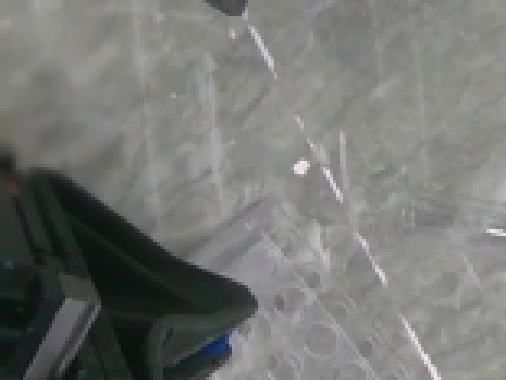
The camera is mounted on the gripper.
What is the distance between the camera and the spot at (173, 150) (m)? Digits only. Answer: 0.371
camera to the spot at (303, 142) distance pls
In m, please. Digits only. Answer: 0.353
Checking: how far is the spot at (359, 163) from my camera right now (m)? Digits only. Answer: 0.348
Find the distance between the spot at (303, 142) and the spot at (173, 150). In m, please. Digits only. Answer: 0.056
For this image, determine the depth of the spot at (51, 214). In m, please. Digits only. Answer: 0.222
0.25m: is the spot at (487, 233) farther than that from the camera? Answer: yes
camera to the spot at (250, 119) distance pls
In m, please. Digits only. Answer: 0.357
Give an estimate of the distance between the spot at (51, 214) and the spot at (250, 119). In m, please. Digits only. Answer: 0.147
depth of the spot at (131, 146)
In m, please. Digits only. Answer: 0.376
